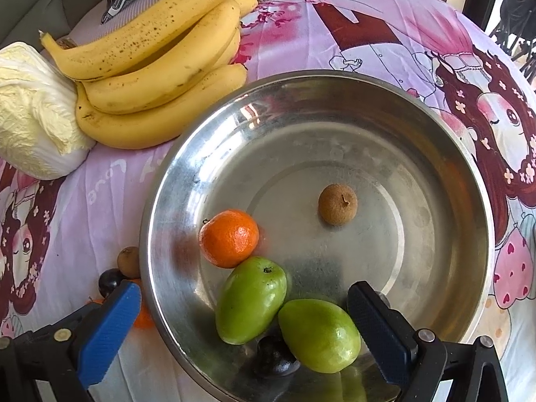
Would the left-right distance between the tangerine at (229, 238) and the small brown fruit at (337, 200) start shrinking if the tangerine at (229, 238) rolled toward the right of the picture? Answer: Yes.
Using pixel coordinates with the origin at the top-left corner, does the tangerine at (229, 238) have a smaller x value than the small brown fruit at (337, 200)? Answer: Yes.
